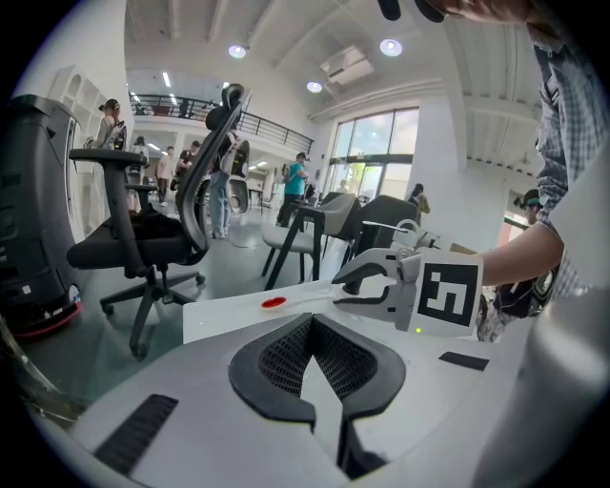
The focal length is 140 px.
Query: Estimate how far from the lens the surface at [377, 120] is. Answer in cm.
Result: ~357.1cm.
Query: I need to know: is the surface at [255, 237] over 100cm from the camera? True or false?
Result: True.
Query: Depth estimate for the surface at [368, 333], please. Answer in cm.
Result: ~23.5cm.
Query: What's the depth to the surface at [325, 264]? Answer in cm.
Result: ~181.6cm.
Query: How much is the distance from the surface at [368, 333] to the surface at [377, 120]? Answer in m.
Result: ~5.745m.
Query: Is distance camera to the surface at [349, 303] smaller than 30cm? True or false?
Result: True.
